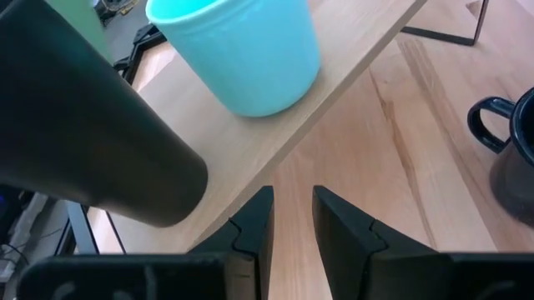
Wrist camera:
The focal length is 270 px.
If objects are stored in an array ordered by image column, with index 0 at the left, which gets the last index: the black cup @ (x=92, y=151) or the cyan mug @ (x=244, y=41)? the cyan mug
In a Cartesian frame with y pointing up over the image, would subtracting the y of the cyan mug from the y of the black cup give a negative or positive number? negative
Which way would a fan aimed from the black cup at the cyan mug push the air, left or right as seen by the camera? right
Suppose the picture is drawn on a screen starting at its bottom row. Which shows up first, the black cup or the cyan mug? the black cup
